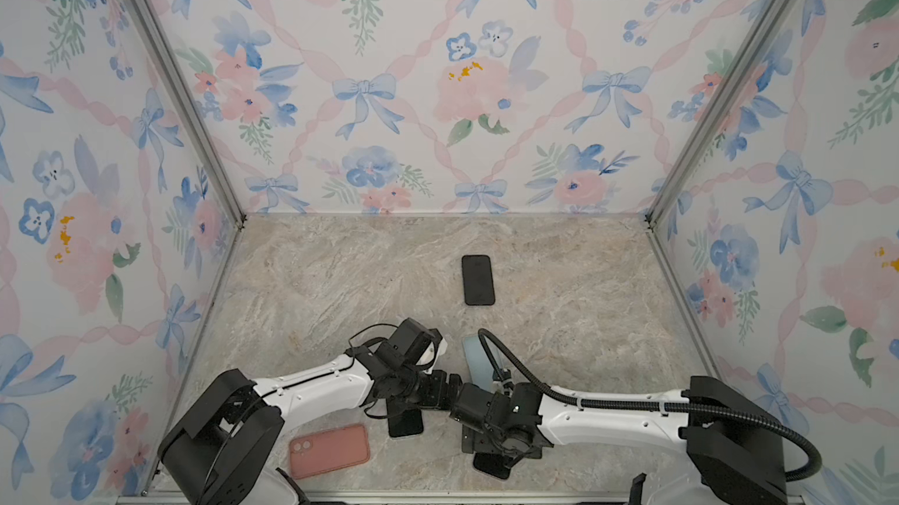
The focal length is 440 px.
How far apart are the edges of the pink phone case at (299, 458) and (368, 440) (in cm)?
13.4
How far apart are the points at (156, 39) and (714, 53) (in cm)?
113.5
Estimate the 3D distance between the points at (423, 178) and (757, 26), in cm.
76.5
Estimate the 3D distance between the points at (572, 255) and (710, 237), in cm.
31.5
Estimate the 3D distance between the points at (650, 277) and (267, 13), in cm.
106.3
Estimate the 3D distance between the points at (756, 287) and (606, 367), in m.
0.34
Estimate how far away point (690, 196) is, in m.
1.12
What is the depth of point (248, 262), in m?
1.14
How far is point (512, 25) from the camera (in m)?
0.88
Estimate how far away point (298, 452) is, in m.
0.84
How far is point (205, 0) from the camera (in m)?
0.83
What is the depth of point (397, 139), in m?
1.08
